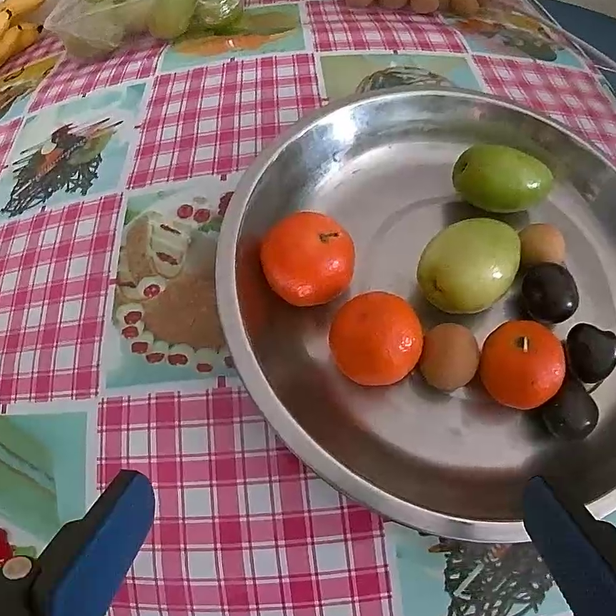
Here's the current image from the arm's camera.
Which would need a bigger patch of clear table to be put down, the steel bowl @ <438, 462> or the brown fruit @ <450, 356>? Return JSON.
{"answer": "the steel bowl"}
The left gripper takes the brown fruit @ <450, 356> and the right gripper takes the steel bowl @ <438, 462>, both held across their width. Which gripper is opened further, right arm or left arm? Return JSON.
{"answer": "right arm"}
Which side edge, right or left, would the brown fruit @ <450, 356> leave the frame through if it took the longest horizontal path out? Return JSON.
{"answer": "left"}
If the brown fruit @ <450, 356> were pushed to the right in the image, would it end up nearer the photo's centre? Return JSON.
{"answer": "no"}
